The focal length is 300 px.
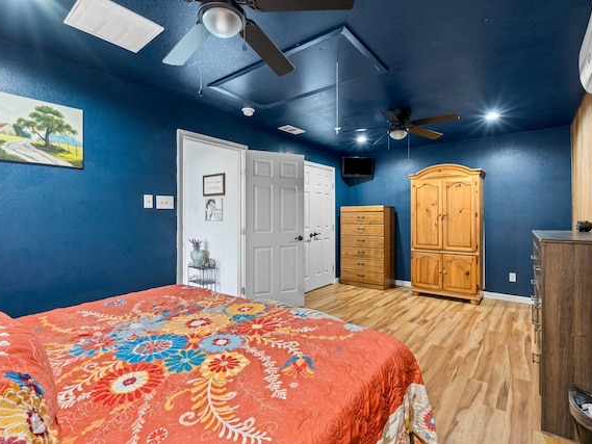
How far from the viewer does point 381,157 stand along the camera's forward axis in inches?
217

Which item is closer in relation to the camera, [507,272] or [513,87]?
[513,87]

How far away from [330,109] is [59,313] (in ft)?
9.99

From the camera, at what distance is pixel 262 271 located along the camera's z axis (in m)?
3.76

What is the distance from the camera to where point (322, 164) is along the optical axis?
525 centimetres

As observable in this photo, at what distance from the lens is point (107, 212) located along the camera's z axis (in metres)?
2.60

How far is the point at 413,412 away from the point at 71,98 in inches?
122

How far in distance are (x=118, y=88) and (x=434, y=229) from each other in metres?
4.20

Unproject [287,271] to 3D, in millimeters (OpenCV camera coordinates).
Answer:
(-105, 661, 3994)

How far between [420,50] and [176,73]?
1.96 metres

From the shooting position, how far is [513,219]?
14.1 ft

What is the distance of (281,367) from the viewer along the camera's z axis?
105 centimetres

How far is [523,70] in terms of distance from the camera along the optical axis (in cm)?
245

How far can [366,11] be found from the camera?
5.83 ft

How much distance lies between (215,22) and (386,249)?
4260 mm

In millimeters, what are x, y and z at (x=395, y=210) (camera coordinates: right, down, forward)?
(1793, -205, 5350)

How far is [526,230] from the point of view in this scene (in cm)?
419

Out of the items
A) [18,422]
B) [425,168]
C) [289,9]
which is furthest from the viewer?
[425,168]

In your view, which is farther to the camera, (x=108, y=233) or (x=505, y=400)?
(x=108, y=233)

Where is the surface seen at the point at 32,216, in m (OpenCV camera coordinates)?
(-1.90, -0.04, 2.22)

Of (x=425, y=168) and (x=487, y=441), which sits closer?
(x=487, y=441)

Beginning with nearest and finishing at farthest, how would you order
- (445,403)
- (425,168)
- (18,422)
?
(18,422) → (445,403) → (425,168)

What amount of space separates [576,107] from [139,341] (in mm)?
4551
